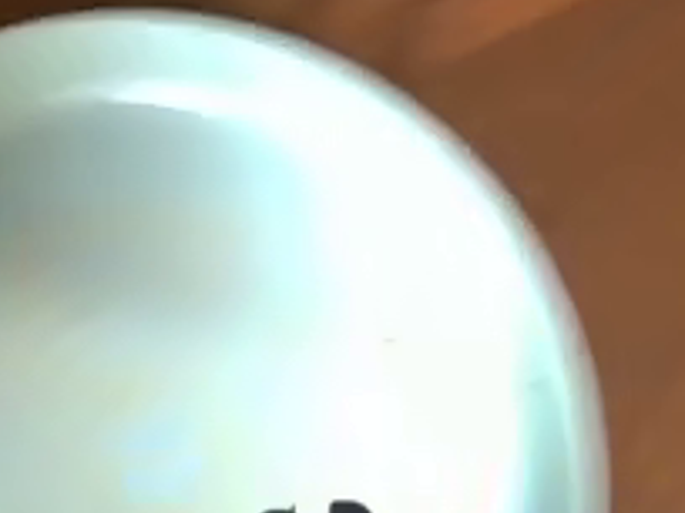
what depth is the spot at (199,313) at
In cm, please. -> 24.9 centimeters.
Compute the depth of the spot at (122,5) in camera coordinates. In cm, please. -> 27.2 centimeters.
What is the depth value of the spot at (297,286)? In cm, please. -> 25.8 centimeters.
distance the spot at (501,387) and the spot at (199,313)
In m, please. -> 0.075 meters.
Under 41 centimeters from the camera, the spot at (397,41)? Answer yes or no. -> Yes.
